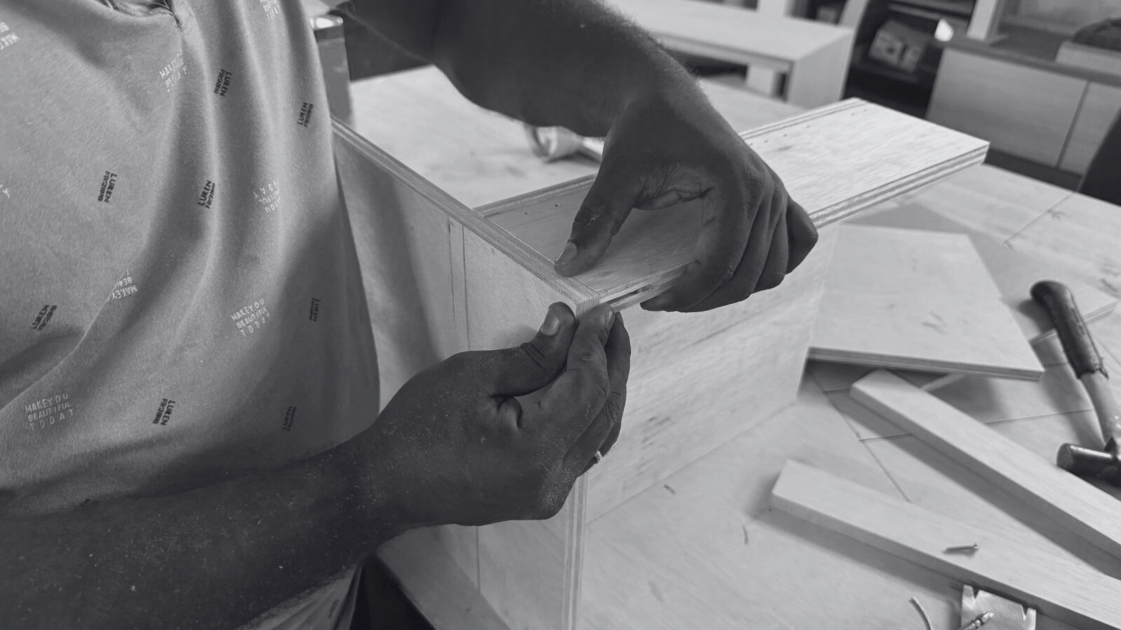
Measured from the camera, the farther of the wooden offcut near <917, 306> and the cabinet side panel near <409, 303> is the wooden offcut.
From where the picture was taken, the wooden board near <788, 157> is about 77.9 cm away.
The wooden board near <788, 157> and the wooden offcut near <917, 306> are 24.6 cm apart.
